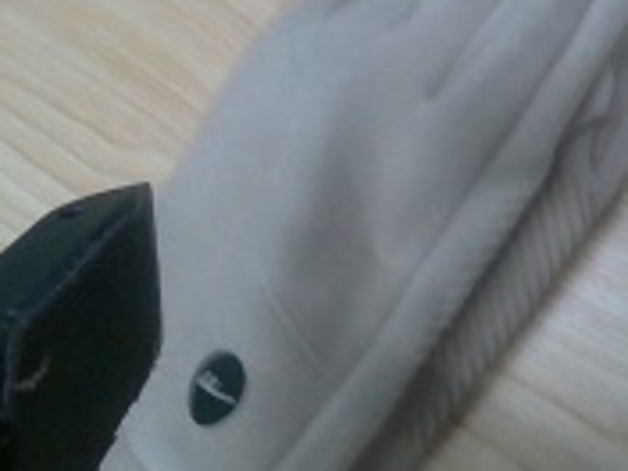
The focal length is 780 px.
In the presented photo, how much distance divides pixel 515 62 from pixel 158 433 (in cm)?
11.4

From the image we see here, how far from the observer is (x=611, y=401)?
0.162 m

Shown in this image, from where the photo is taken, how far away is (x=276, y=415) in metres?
0.162

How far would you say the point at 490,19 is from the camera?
184 millimetres

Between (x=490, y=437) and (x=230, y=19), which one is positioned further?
(x=230, y=19)

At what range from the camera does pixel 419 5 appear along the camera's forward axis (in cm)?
19.4

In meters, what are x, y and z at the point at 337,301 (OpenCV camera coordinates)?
(0.005, 0.014, 0.167)

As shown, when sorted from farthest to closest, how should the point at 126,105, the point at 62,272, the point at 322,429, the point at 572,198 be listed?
the point at 126,105, the point at 572,198, the point at 322,429, the point at 62,272

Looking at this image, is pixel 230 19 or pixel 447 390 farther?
pixel 230 19

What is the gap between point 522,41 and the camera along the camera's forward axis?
0.581 feet

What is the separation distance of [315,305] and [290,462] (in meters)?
0.032

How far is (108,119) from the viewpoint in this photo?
0.247 metres

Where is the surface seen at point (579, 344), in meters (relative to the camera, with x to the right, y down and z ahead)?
(0.060, 0.024, 0.170)

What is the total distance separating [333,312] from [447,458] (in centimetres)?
4.0

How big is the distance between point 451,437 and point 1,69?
0.199 m

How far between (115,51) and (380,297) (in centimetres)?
14.4

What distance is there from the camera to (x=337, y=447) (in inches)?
6.30

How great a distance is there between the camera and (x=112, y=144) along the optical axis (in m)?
0.241

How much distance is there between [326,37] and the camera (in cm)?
20.2

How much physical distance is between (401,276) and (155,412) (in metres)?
0.059

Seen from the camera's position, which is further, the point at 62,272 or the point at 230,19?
the point at 230,19

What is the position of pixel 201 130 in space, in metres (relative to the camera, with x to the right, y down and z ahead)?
(-0.031, -0.030, 0.221)

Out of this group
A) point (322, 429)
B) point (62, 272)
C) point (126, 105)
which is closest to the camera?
point (62, 272)
